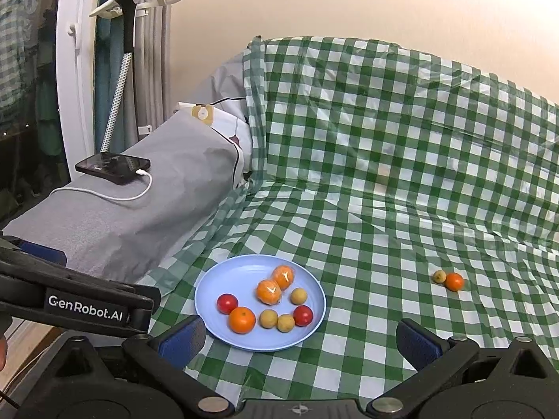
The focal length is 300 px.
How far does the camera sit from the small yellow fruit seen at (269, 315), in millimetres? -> The small yellow fruit seen at (269, 315) sits about 411 millimetres away.
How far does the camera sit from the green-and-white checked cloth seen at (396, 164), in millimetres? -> The green-and-white checked cloth seen at (396, 164) sits about 736 millimetres away.
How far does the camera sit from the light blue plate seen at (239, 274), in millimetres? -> The light blue plate seen at (239, 274) sits about 494 millimetres away.
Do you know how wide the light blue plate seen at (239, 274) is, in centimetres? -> Something like 20 centimetres.
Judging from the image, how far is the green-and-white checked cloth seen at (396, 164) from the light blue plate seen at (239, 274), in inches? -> Best guess: 20 inches.
